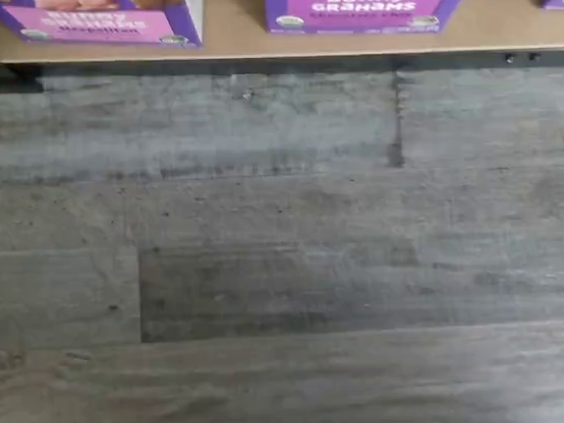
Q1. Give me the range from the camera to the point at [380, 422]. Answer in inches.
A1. Looks like 20.8 in.

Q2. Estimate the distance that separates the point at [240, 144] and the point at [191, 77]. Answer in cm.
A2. That's roughly 7.6 cm.

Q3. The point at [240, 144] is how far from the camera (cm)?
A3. The point at [240, 144] sits about 55.5 cm away.

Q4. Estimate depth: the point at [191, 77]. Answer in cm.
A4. The camera is 56.2 cm from the point at [191, 77].

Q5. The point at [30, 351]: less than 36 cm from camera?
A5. No

